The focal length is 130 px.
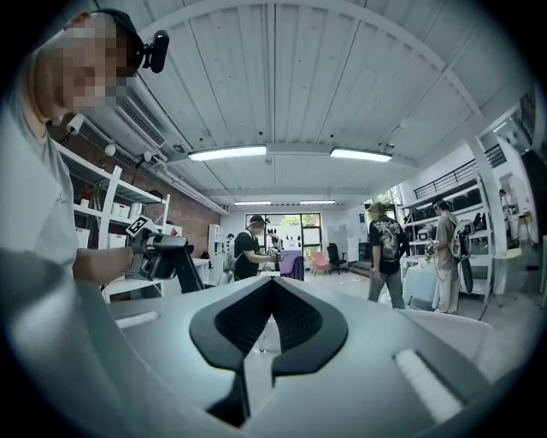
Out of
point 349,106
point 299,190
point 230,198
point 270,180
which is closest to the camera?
point 349,106

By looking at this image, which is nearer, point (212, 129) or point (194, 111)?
point (194, 111)

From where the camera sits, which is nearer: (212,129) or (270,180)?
(212,129)

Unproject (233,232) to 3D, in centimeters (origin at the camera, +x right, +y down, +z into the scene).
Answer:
(-166.7, 77.7, 508.4)

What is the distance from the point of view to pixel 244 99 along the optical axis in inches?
50.44

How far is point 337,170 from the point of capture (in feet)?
9.701

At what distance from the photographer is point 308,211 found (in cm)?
505.3

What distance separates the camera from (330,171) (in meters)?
3.018

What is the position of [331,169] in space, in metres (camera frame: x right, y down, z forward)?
(1.387, -1.065, 2.932)

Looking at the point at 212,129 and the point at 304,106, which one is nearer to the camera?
the point at 304,106

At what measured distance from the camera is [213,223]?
498.4cm

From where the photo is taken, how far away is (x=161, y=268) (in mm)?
249

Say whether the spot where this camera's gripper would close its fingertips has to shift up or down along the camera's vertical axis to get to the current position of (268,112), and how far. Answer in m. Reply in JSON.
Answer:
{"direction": "up", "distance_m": 1.428}

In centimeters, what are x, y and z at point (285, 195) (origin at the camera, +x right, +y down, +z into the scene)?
(35.5, -56.2, 403.5)

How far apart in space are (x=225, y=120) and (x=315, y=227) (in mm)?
4574

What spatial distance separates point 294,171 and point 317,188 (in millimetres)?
1311

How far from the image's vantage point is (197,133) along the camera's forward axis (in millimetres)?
1729

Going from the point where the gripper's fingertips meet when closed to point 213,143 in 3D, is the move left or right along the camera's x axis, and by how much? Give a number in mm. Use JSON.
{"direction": "left", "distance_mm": 1082}

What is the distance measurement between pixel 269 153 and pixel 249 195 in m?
2.163

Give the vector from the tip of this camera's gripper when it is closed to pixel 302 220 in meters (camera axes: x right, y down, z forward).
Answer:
(1.099, 0.228, 4.943)

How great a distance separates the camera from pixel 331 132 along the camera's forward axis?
178.9 cm

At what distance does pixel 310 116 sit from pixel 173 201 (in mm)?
3491

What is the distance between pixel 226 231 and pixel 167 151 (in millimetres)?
3687

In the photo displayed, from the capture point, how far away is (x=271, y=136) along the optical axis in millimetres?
1949

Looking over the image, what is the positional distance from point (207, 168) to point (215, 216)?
2.901m

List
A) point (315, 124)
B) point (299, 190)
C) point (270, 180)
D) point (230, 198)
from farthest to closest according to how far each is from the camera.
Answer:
point (230, 198) > point (299, 190) > point (270, 180) > point (315, 124)

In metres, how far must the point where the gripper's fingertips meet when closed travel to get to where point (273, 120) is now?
2.065
